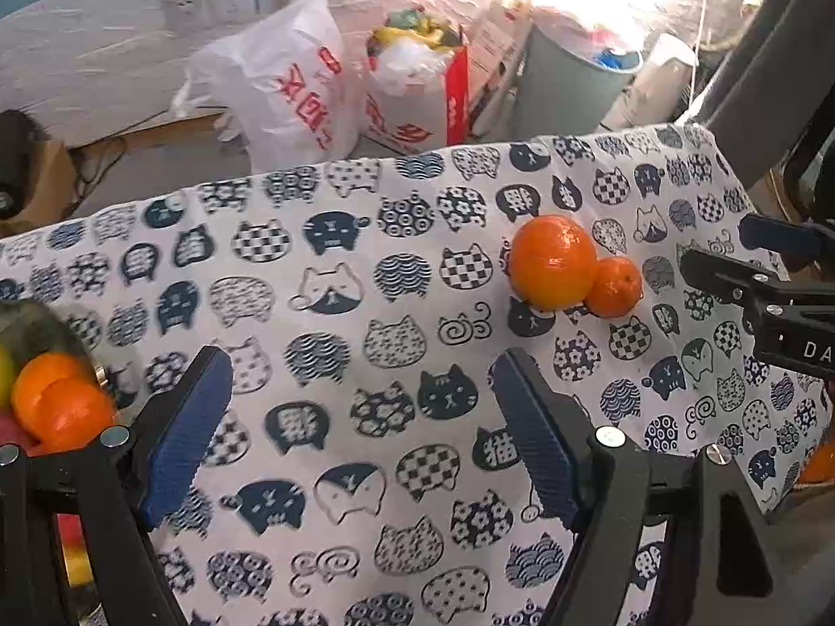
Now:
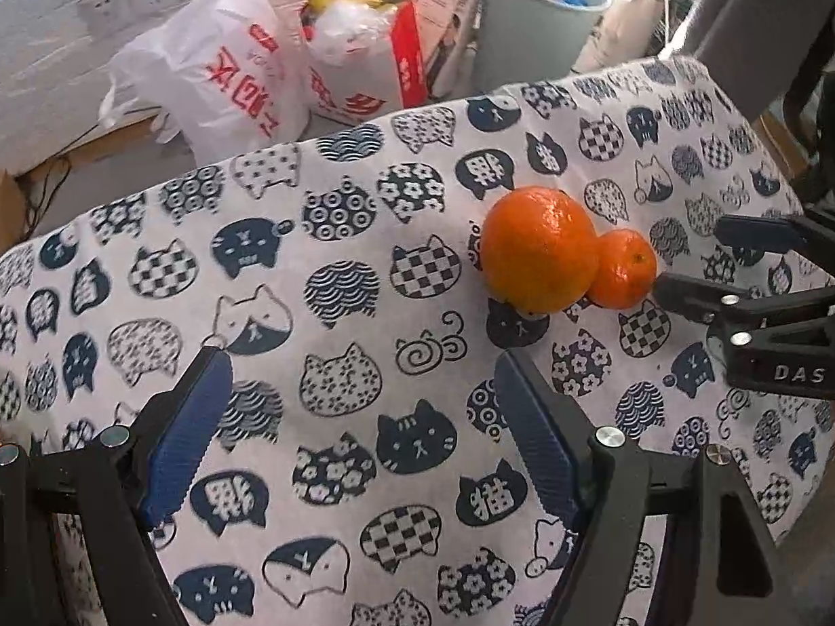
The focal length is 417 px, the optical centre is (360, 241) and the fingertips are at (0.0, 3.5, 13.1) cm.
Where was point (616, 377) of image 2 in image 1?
[603, 371]
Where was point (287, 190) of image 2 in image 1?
[367, 195]
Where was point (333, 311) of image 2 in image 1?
[394, 290]
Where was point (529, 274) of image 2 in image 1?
[543, 282]
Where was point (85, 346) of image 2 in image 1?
[187, 291]
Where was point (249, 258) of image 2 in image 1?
[334, 242]
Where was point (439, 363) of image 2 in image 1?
[469, 339]
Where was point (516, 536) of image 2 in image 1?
[516, 484]
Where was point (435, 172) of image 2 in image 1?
[480, 196]
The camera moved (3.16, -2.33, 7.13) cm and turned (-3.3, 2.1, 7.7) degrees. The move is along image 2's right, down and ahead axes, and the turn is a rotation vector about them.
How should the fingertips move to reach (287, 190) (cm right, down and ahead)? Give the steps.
Same point in image 1: (367, 195)
Lens distortion: small
With the camera's turn undone = (367, 195) rotated by (3.3, -2.1, -7.7) degrees = (344, 171)
Disparity in x = 344 - 287 = 57 px
Pixels from centre = 344 - 360 = -16 px
Depth = (focal length * move right - pixels from centre * move ahead) / disparity = (417 * 3.16 - (-16) * 7.13) / 57 = (1317.72 - (-114.08)) / 57 = 1431.8 / 57 = 25.1 cm
Right of the camera = (x - centre x) * depth / focal length = (287 - 360) * 25.1 / 417 = -4.4 cm
Down from the camera = (y - centre y) * depth / focal length = (190 - 241) * 25.1 / 417 = -3.1 cm
Offset = (right, down, depth) - fingertips = (-4.4, -3.1, 25.1) - (0.0, 3.5, 13.1) = (-4.4, -6.6, 12.0) cm
Between the fingers? no
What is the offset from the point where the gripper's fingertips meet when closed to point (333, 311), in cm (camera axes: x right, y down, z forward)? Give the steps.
Same point in image 1: (394, 290)
Lens distortion: small
With the camera's turn undone = (394, 290) rotated by (3.3, -2.1, -7.7) degrees = (383, 262)
Disparity in x = 383 - 333 = 50 px
Pixels from centre = 383 - 360 = 23 px
Depth = (focal length * move right - pixels from centre * move ahead) / disparity = (417 * 3.16 - 23 * 7.13) / 50 = (1317.72 - 163.99) / 50 = 1153.73 / 50 = 23.1 cm
Right of the camera = (x - centre x) * depth / focal length = (333 - 360) * 23.1 / 417 = -1.5 cm
Down from the camera = (y - centre y) * depth / focal length = (311 - 241) * 23.1 / 417 = 3.9 cm
Offset = (right, down, depth) - fingertips = (-1.5, 3.9, 23.1) - (0.0, 3.5, 13.1) = (-1.5, 0.4, 10.0) cm
Between the fingers? no
